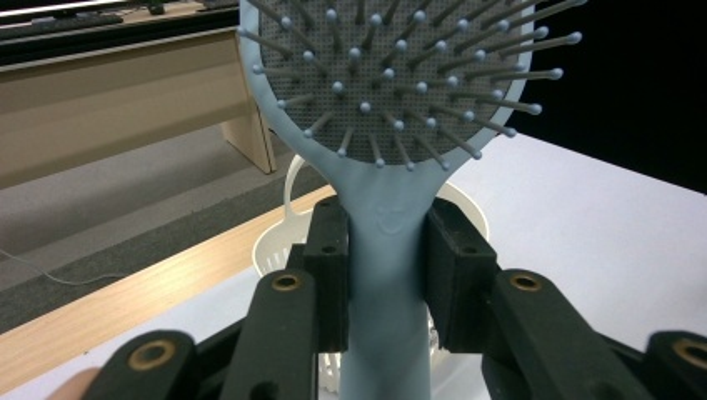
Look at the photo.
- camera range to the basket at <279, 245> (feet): 0.9
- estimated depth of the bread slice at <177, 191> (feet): Bread slice not visible
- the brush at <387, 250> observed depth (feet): 0.3
